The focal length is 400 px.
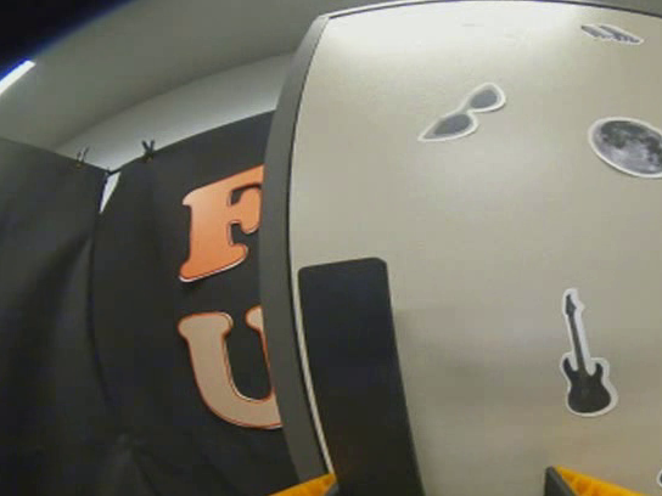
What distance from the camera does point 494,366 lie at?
14.1cm

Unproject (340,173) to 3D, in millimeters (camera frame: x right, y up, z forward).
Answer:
(3, 44, 200)

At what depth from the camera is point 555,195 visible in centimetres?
15.7

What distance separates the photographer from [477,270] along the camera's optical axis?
15.8cm

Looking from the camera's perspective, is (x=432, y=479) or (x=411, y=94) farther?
(x=411, y=94)

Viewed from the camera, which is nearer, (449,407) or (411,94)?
(449,407)

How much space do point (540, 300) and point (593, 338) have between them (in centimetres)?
3.0

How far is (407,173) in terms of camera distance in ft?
0.61

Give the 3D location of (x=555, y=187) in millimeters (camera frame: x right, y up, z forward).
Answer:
(101, 37, 159)

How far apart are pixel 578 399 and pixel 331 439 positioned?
10.4cm

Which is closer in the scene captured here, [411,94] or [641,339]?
[641,339]

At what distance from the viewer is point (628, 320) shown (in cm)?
12.6

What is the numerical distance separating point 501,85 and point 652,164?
0.323 feet

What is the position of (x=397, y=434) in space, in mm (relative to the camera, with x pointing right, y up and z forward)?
(20, -70, 114)

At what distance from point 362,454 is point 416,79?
0.23m

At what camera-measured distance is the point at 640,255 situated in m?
0.13

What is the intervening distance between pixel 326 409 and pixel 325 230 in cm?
9.7

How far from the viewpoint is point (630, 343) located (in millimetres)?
122

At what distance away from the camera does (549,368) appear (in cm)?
13.3

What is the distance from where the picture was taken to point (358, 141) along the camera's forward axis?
0.673 ft

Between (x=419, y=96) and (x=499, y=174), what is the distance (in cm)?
7.7
